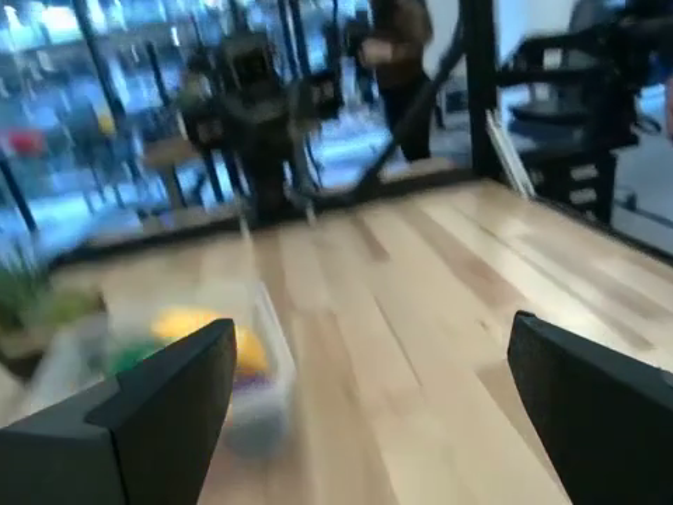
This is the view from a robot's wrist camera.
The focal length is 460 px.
Is point [104, 97] less than 2 m away from where the picture was taken?

nope

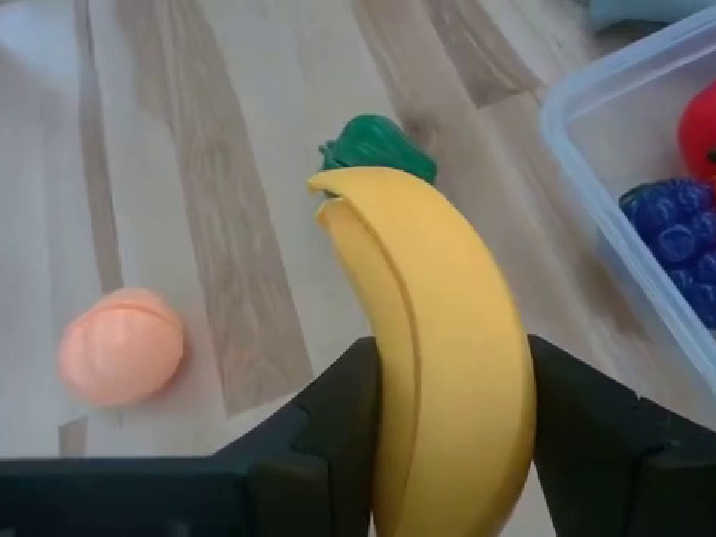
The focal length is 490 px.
Is point [515, 228] less than 0.15 m away from where the picture was taken?

nope

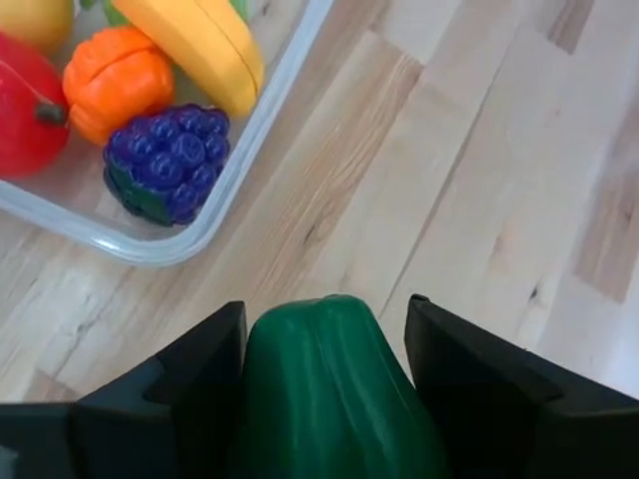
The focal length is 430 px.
Is point [542, 135] less than 0.2 m away from where the picture was taken?

nope

